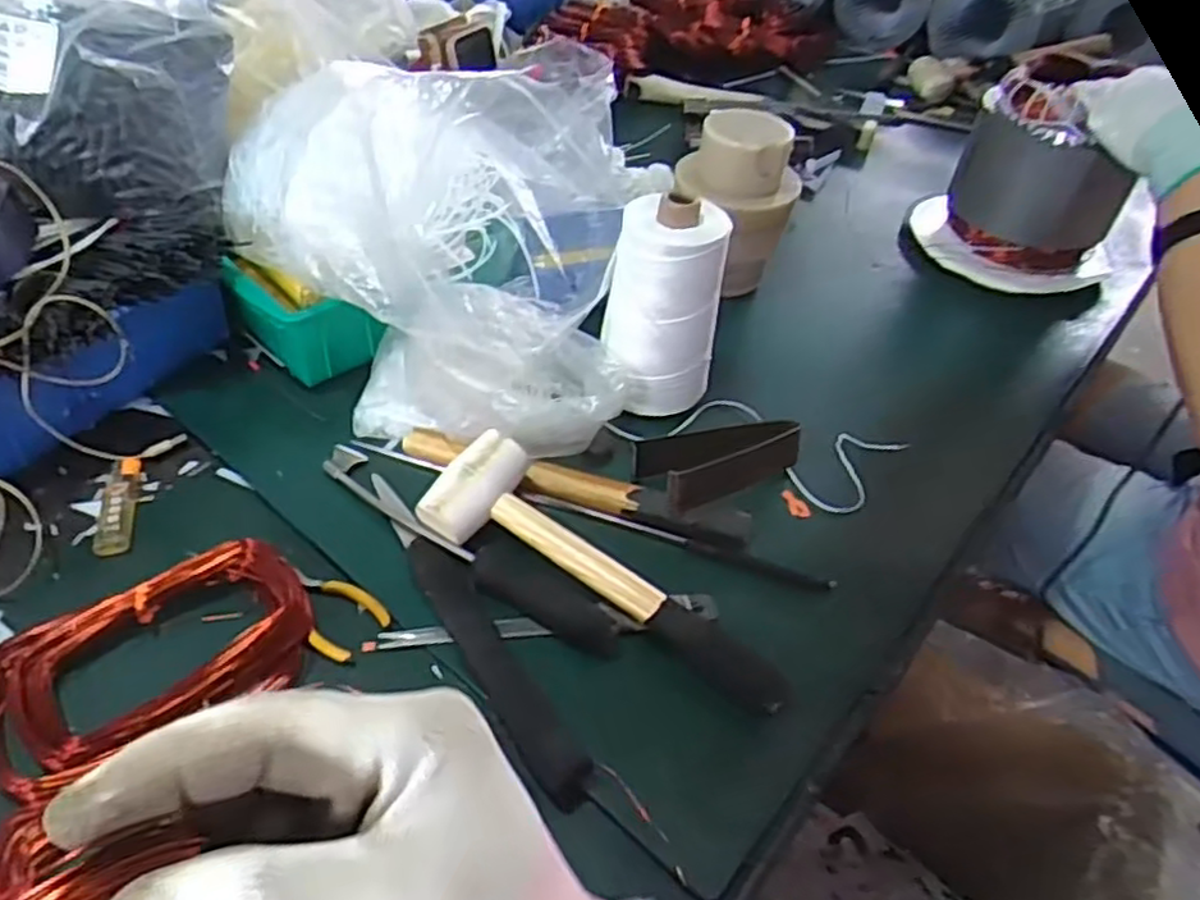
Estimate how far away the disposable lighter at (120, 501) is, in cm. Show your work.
Edge pixels: (127, 457), (109, 557)
True size ≈ 7.2 cm
Apparent size = sqrt((127 - 109)^2 + (557 - 457)^2) = 102 px
Focal length ≈ 840 px
Distance = focal length * true size / apparent size = 840 * 7.2 / 102 = 59.3 cm
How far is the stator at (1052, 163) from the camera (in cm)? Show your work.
Edge pixels: (1049, 53), (1049, 273)
True size ≈ 22.7 cm
Apparent size = 273 - 53 = 220 px
Distance = focal length * true size / apparent size = 840 * 22.7 / 220 = 86.7 cm
